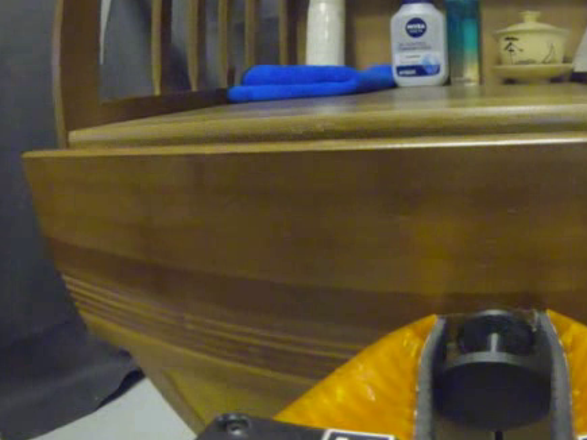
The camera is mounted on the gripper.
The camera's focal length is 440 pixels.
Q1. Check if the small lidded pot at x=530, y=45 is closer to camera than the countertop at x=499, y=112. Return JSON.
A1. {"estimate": false}

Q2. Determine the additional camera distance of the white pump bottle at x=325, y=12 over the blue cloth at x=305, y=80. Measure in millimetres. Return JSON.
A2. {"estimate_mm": 60}

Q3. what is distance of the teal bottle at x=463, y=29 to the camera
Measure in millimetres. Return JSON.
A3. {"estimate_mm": 397}

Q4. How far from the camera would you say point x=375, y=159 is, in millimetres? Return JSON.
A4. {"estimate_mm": 160}

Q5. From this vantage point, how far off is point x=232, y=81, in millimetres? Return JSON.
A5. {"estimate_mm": 435}

